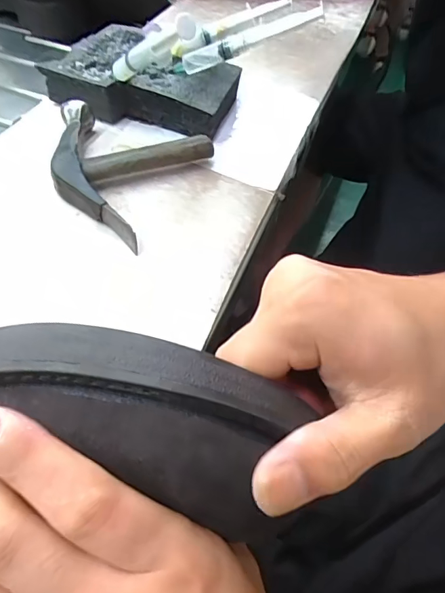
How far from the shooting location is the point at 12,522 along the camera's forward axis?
128mm

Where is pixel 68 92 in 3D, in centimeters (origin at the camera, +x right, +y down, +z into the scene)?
(-14.4, -19.0, 40.9)

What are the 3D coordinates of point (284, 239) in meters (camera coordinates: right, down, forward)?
(0.185, -0.170, 1.277)

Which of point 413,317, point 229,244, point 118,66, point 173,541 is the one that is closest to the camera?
point 173,541

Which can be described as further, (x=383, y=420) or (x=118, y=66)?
(x=118, y=66)

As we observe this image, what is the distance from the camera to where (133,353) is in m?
0.156

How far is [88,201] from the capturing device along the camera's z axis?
326 millimetres

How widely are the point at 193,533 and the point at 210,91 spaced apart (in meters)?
0.378

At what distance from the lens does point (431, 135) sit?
2.248 feet

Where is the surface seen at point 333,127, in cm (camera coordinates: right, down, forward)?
(23.6, -35.8, 91.1)

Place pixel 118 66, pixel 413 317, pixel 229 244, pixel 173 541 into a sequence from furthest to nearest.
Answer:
pixel 118 66, pixel 229 244, pixel 413 317, pixel 173 541

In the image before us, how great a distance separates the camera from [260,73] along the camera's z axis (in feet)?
1.619

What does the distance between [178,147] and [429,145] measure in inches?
19.84

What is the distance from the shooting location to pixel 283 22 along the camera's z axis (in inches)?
14.85

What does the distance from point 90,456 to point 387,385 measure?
0.109 metres

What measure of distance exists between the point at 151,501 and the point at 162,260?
0.648 ft

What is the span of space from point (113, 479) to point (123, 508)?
0.010 m

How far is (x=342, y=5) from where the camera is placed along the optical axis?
0.657 meters

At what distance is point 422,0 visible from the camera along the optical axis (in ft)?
1.819

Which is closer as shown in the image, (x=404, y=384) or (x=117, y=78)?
(x=404, y=384)

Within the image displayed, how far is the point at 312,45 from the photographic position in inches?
21.97

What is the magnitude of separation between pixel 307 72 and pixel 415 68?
1.005ft

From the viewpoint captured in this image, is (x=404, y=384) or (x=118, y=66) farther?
(x=118, y=66)
